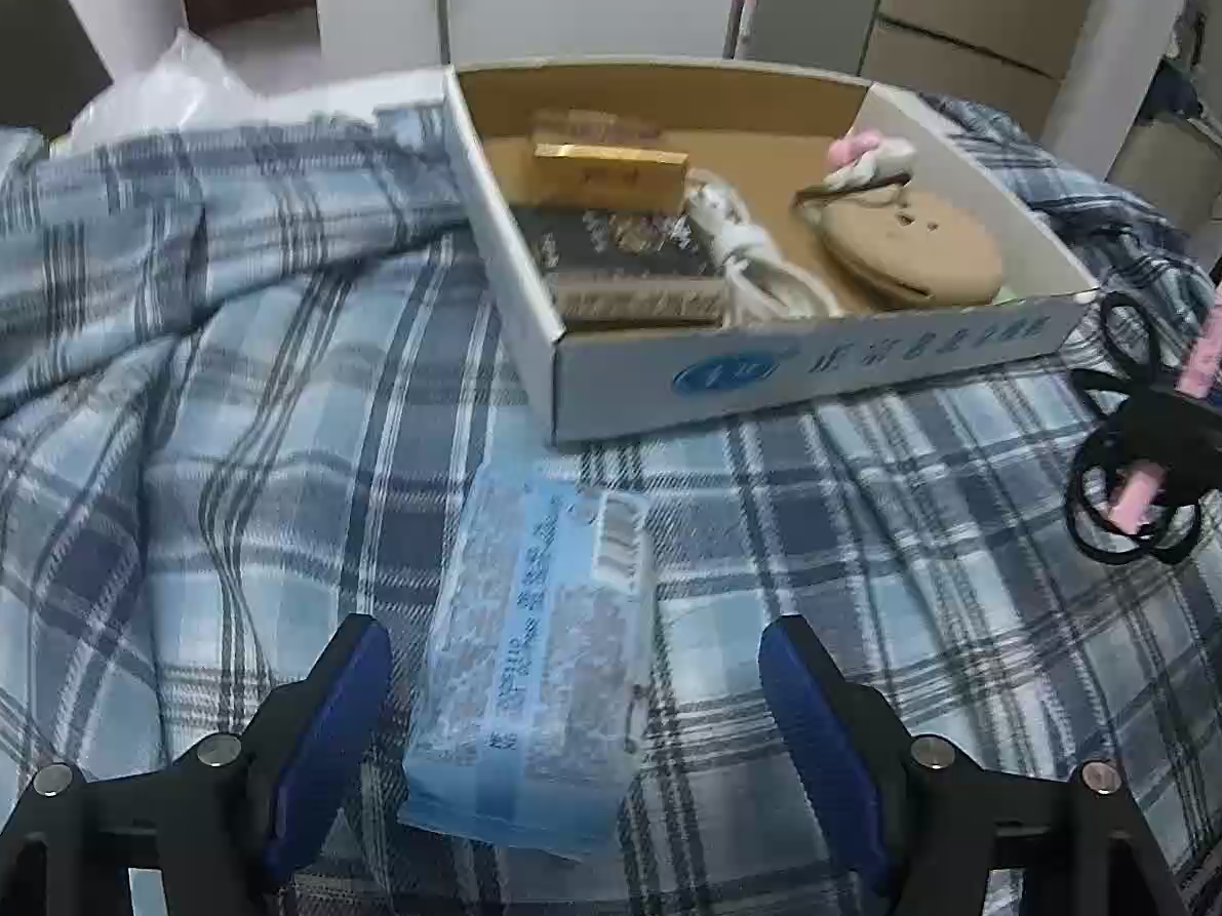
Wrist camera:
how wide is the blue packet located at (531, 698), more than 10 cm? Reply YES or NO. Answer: NO.
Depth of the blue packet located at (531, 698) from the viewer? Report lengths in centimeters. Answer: Approximately 10.6 cm.
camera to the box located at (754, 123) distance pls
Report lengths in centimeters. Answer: Approximately 29.5 cm.
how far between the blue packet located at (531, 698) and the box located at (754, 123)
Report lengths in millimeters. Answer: Approximately 310 mm.
